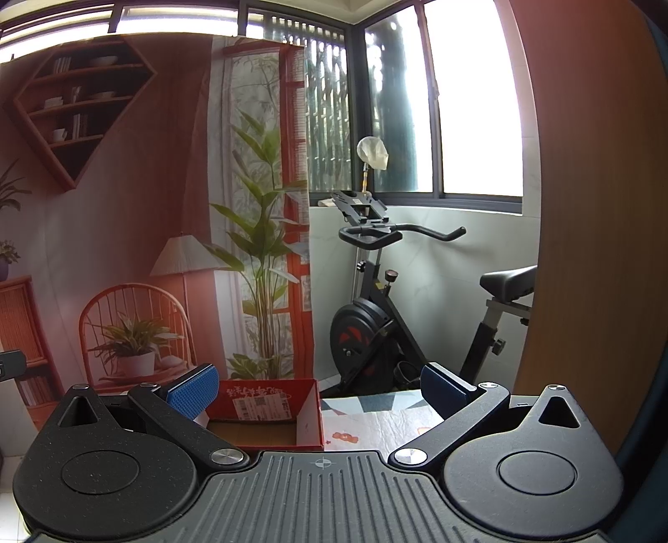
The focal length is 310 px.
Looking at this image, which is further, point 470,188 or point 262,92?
point 470,188

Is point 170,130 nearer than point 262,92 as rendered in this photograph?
Yes

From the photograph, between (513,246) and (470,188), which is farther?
(470,188)

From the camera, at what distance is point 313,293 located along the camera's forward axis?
1.647 metres

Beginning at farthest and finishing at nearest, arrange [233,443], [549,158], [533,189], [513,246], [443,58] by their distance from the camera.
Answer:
[443,58]
[513,246]
[533,189]
[233,443]
[549,158]

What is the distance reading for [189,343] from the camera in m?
1.038

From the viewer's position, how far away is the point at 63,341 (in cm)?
77.1

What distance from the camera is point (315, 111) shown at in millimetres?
1676

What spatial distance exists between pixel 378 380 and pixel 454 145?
1193 millimetres

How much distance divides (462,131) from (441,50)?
491mm

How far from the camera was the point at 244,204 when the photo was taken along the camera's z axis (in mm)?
1035

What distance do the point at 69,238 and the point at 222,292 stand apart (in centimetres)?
57.7

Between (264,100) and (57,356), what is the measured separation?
3.839 ft

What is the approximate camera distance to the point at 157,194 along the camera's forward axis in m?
0.865

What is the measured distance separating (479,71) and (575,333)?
4.296ft

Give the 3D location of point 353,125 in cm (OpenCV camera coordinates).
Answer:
(21.1, -102.9, 172.8)

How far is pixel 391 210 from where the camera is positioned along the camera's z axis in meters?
1.535

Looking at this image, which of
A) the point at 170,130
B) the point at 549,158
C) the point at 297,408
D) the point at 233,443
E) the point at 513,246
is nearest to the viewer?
the point at 549,158

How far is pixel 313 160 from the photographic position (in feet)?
5.813

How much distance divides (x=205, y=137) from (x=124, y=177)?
0.985 feet

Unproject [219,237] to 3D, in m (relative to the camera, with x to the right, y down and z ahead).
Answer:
(-0.340, -0.185, 1.016)

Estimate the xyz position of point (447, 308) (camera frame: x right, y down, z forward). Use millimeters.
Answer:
(583, 72, 1337)

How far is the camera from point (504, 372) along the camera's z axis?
1.076 m
